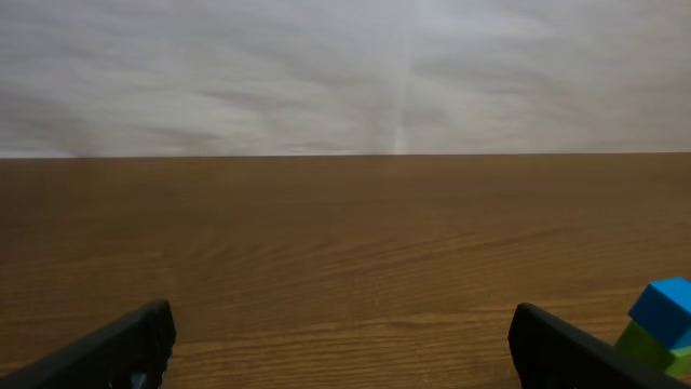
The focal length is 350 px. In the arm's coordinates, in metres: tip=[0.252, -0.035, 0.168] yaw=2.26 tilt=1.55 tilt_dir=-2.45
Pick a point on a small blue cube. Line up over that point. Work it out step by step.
Small blue cube: pixel (661, 311)
Going straight down, the gripper lands: below the image
Offset right in the image ≈ 0.197 m
Offset up in the image ≈ 0.099 m
Image right, in the arm's axes = (cos(yaw), sin(yaw)) = (cos(2.26), sin(2.26)) = (-0.636, 0.772)
Image up, in the arm's axes = (-sin(yaw), cos(yaw)) = (-0.772, -0.636)
Move = offset right × image right + offset up × image up = 0.197 × (-0.636, 0.772) + 0.099 × (-0.772, -0.636) = (-0.202, 0.089) m
Target = tip + move = (0.252, -0.035) + (-0.202, 0.089) = (0.050, 0.054) m
Distance to move = √((-0.202)² + 0.089²) = 0.221 m
Lined up already (within 0.02 m)? 0.221 ≥ 0.02, so no
